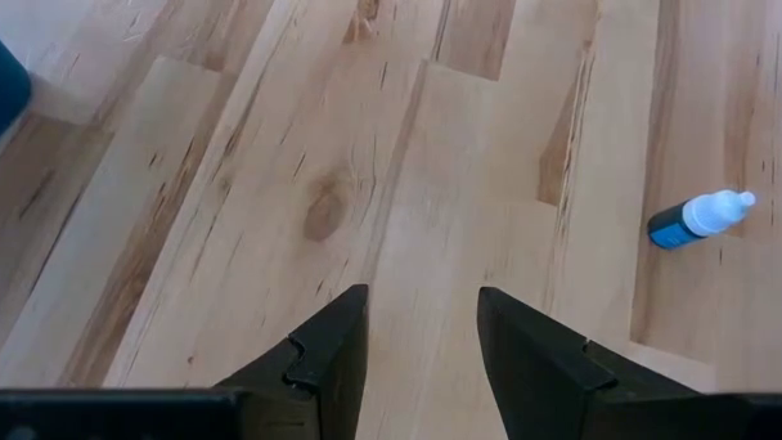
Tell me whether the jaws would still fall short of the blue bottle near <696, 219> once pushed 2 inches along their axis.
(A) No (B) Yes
B
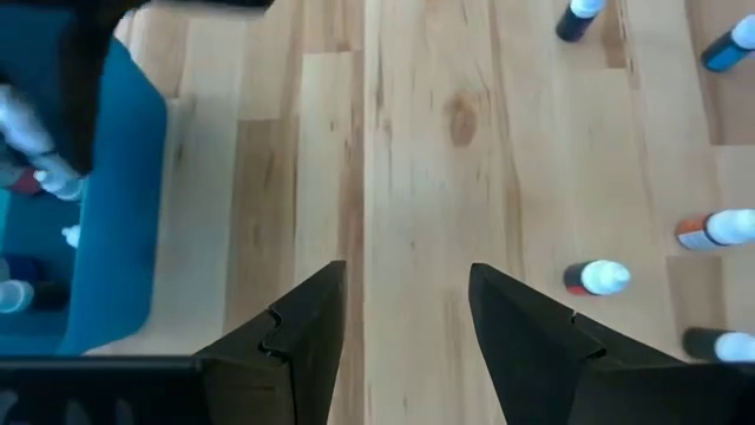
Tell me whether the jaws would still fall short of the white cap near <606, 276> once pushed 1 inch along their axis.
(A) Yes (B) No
A
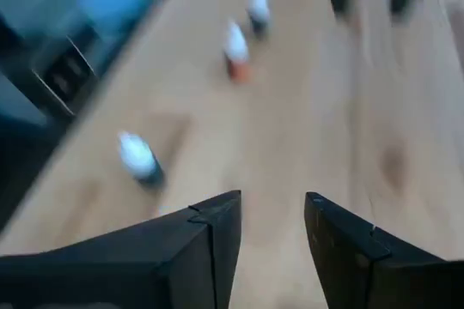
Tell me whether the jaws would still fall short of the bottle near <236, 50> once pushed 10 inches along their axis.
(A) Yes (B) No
B
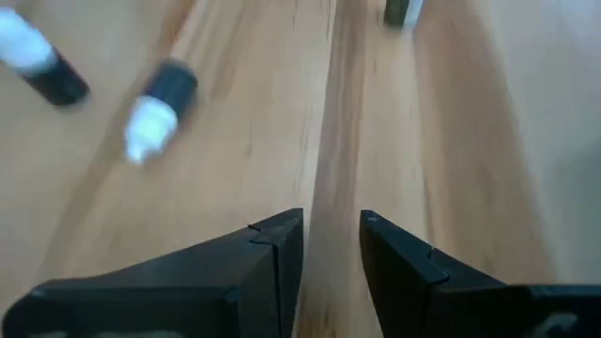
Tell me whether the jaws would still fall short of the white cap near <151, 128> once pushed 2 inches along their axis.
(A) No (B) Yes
A
